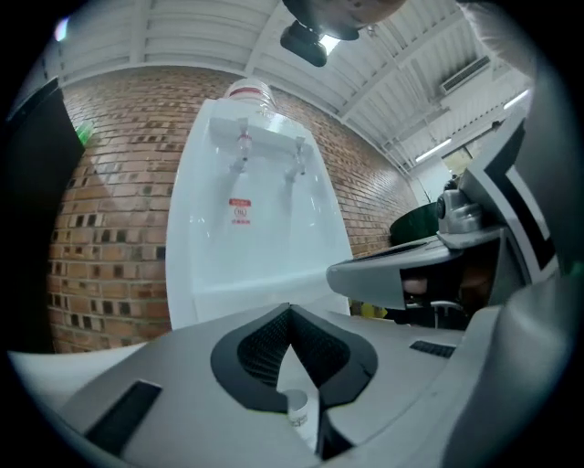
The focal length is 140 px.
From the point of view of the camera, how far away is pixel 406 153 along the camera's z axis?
2808 mm

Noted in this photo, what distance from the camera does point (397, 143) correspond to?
254.8cm

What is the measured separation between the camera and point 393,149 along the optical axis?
2697mm

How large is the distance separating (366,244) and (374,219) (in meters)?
0.373

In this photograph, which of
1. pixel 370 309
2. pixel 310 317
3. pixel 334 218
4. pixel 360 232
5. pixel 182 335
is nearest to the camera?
pixel 182 335

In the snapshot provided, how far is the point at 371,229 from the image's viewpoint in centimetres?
113.2

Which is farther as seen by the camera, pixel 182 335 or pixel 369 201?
pixel 369 201

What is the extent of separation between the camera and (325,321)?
0.074 metres

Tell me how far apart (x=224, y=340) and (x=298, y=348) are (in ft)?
0.198

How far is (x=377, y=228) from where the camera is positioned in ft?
3.931

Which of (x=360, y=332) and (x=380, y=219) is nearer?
(x=360, y=332)

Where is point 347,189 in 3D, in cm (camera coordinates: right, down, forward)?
(47.6, -35.3, 112.6)

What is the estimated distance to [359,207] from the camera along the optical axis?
1.127 metres

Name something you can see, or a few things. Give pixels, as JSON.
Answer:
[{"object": "small white cup", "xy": [296, 408]}]

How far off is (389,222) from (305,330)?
5.778 ft

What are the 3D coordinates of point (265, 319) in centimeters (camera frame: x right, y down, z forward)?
(-1.6, 5.6, 7.7)

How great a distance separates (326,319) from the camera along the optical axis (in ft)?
0.252

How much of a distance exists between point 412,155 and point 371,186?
326.1 centimetres
